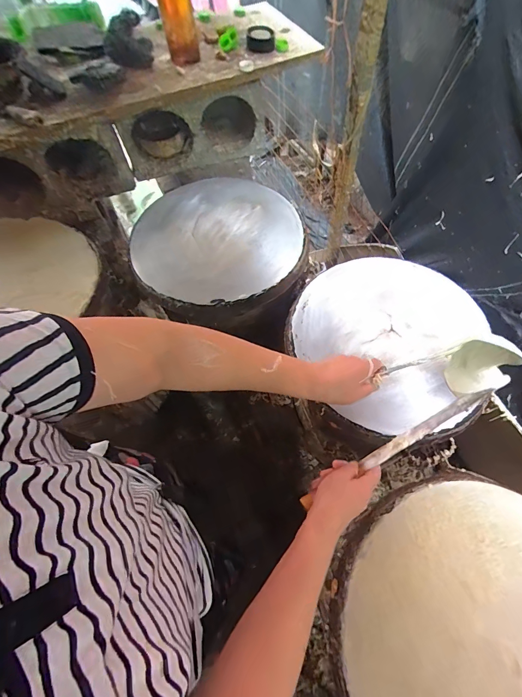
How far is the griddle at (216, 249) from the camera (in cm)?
73.7
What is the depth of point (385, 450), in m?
0.497
